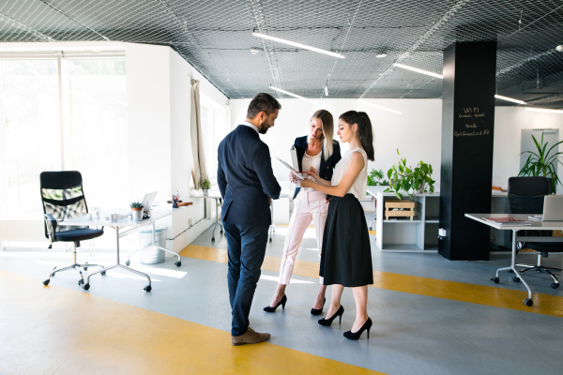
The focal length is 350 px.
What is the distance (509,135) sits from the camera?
1042 centimetres

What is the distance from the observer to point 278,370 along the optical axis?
2238 mm

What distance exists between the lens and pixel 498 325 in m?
2.91

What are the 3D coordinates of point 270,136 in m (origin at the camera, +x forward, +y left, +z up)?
(10.02, 0.31, 1.45)

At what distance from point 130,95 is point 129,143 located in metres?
0.68

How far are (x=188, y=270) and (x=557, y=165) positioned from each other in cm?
1194

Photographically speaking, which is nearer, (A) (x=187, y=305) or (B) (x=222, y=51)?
(A) (x=187, y=305)

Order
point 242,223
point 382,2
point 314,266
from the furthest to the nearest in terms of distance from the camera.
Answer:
point 314,266
point 382,2
point 242,223

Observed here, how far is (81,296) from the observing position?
138 inches

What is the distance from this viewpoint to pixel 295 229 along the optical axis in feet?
9.94

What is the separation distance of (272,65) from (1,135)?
4553 mm

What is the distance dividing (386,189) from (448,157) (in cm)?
109

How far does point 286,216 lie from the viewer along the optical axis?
7.70m

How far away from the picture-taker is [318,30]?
4875 mm

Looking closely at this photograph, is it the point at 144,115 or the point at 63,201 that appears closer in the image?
the point at 63,201

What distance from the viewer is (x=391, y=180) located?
18.1ft

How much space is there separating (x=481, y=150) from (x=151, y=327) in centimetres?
464

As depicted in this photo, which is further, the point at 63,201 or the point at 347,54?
the point at 347,54

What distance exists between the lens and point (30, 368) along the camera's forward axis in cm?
228

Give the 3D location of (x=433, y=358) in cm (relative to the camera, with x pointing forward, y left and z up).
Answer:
(240, -103, -116)

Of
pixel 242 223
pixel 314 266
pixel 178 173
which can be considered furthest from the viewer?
pixel 178 173

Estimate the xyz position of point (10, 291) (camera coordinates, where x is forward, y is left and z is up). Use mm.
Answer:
(3672, 2811, -1077)

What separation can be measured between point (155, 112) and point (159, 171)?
834mm
